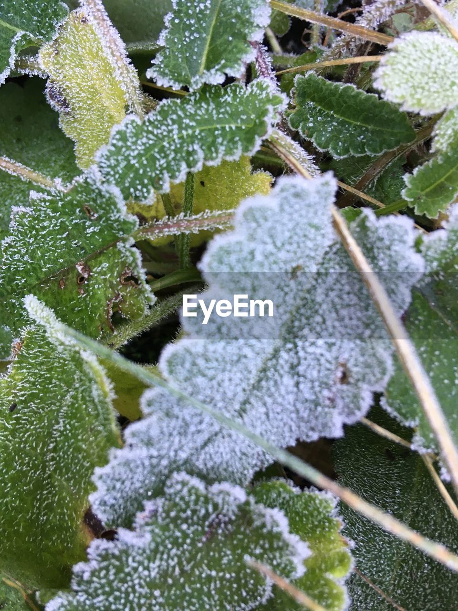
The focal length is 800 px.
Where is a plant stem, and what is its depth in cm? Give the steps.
Position in the image: (330, 63)
Edge pixels: (275, 73), (381, 56)
Span in pixels = √((381 - 275)² + (73 - 56)²) = 107 px
Physical span ≈ 2.8 cm
Depth = focal length × physical span / span in pixels = 800 × 2.8 / 107 = 20.9 cm
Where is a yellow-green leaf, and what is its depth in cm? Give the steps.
Position in the image: (82, 87)
Edge pixels: (70, 13), (91, 163)
Span in pixels = √((91 - 70)² + (163 - 13)²) = 151 px
Physical span ≈ 3.8 cm
Depth = focal length × physical span / span in pixels = 800 × 3.8 / 151 = 20.1 cm
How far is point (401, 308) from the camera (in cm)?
17.4
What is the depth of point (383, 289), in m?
0.173
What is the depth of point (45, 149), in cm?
23.3
